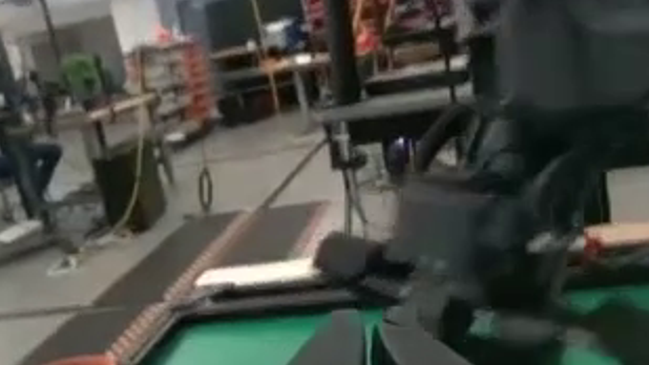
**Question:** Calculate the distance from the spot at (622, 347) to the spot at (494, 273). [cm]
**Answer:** 6

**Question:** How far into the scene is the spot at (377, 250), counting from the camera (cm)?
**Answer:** 36

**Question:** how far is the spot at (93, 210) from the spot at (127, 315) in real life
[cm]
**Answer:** 173

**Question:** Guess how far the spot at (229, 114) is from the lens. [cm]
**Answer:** 560

